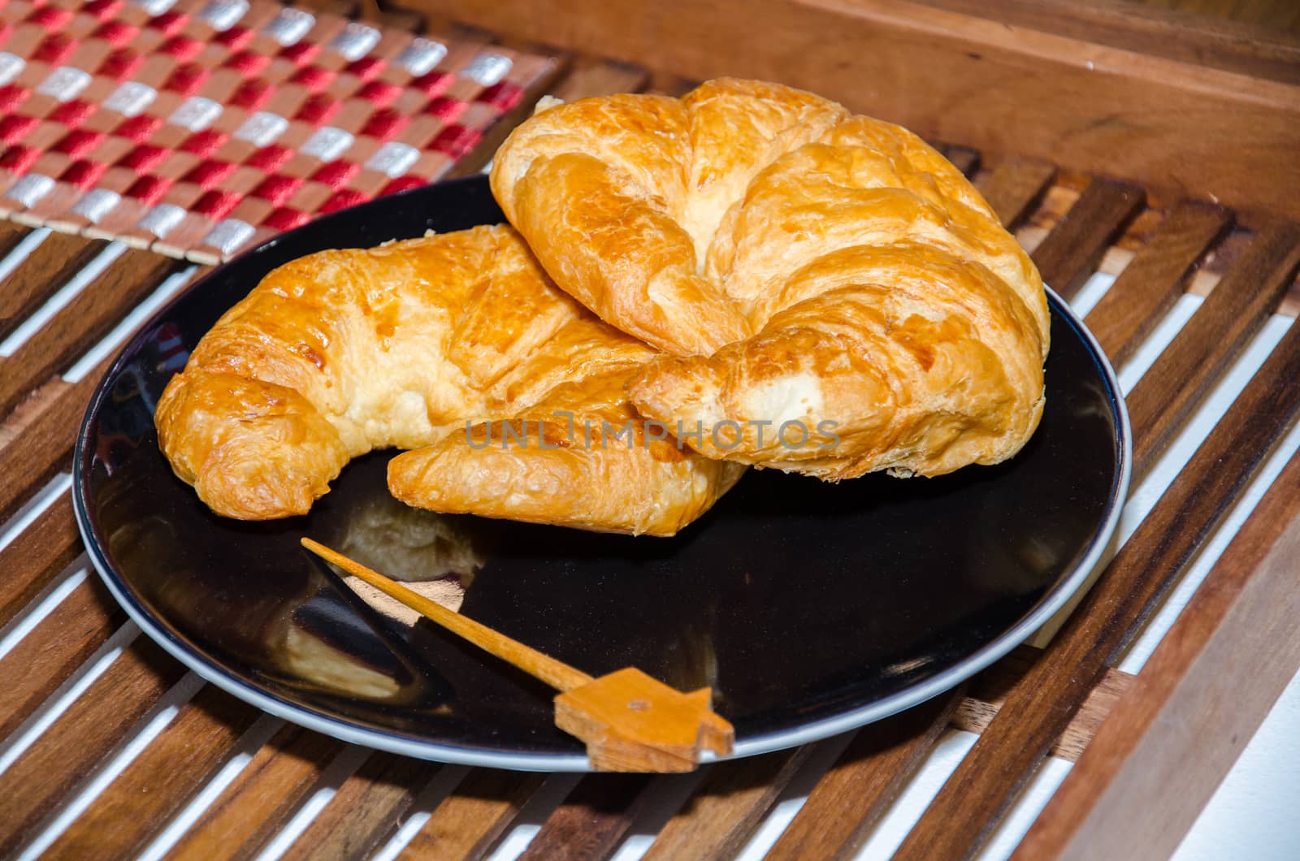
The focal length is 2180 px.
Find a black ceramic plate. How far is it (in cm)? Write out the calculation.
Pixel: (598, 599)
Edge pixels: (91, 545), (1082, 577)
Apparent span = √((1082 - 91)² + (577 - 545)²) = 992 px
Real span ≈ 22.8 cm
Depth = focal length · real span / apparent span = 2180 · 22.8 / 992 = 50.1 cm
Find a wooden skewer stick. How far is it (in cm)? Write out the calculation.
Pixel: (588, 703)
Edge pixels: (303, 542), (725, 753)
Apparent span = √((725 - 303)² + (753 - 542)²) = 472 px
Real span ≈ 9.8 cm
Depth = focal length · real span / apparent span = 2180 · 9.8 / 472 = 45.3 cm
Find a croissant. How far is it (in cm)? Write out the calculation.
Pixel: (420, 393)
Edge pixels: (186, 367), (738, 466)
Apparent span = √((738 - 186)² + (466 - 367)²) = 561 px
Real span ≈ 13.8 cm
Depth = focal length · real span / apparent span = 2180 · 13.8 / 561 = 53.6 cm
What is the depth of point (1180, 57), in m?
0.649
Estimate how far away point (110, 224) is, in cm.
65.2
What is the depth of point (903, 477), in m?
0.524
